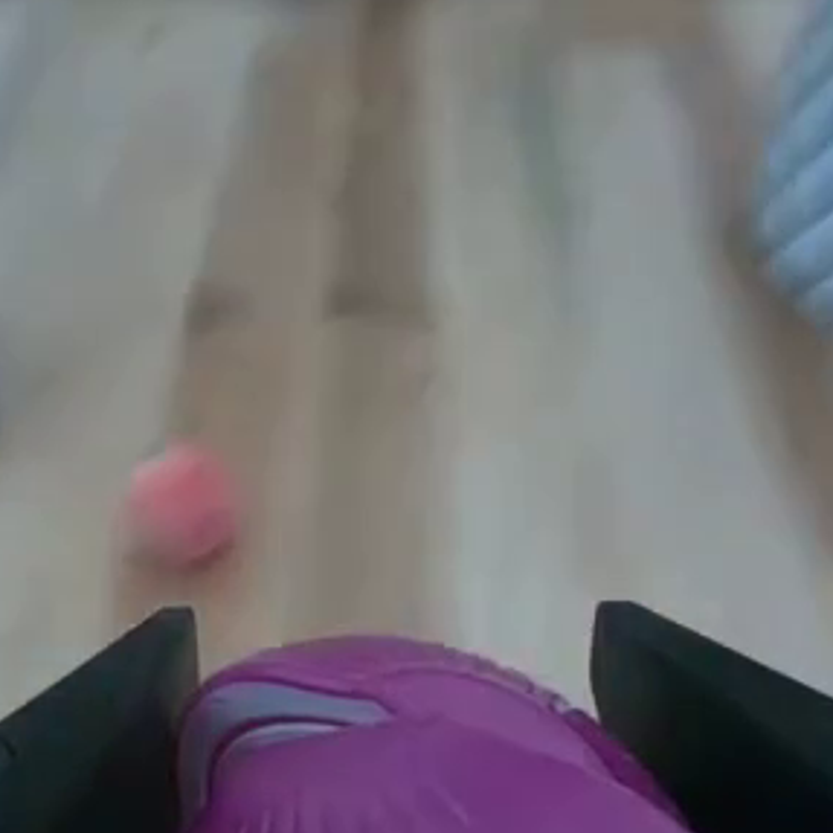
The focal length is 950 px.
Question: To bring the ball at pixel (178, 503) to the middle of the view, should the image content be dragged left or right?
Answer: right

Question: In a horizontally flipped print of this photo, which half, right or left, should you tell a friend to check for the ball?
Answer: right

